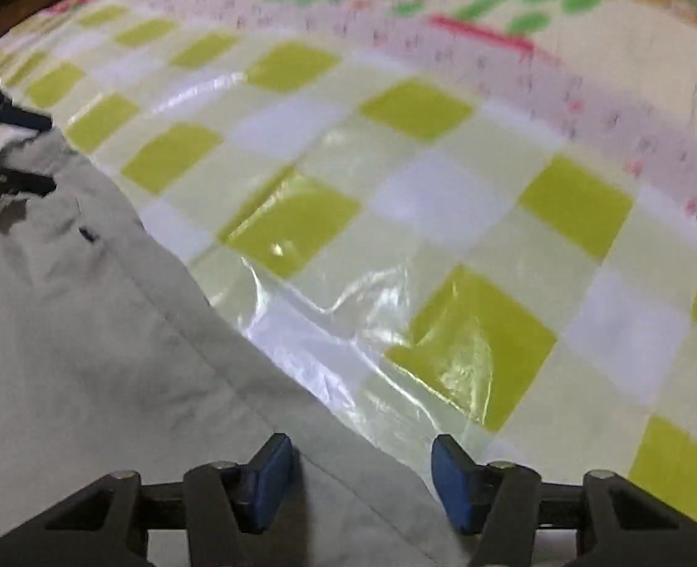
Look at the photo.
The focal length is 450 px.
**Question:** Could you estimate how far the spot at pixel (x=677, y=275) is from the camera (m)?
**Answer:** 0.21 meters

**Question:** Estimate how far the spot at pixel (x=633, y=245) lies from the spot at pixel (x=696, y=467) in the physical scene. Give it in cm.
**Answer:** 13 centimeters

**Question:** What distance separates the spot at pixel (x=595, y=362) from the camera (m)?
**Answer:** 0.19 meters

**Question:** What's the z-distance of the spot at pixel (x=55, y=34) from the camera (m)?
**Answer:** 0.49 meters

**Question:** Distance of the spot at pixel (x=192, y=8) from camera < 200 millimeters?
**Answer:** No

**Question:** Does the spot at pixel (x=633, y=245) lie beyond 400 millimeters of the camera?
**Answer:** No

